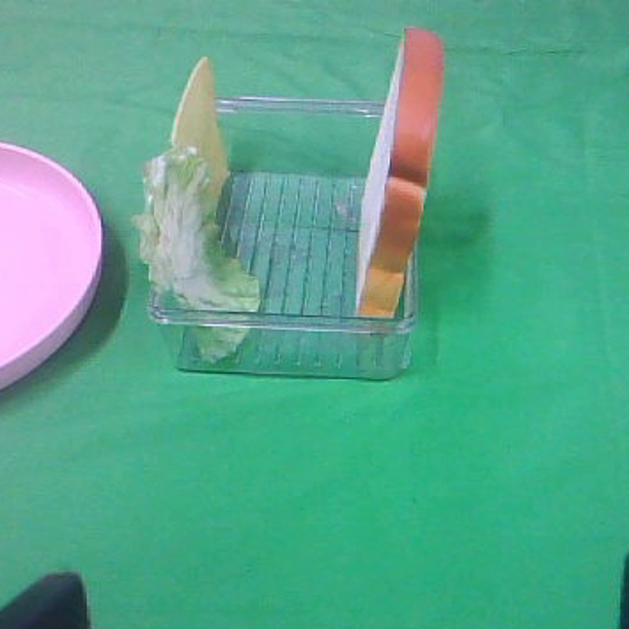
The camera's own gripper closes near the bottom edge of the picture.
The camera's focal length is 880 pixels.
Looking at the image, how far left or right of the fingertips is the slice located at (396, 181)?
Right: 3.2 cm
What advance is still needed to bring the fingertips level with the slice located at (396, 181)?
31.8 cm
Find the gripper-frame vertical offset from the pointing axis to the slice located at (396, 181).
Up: 1.7 cm
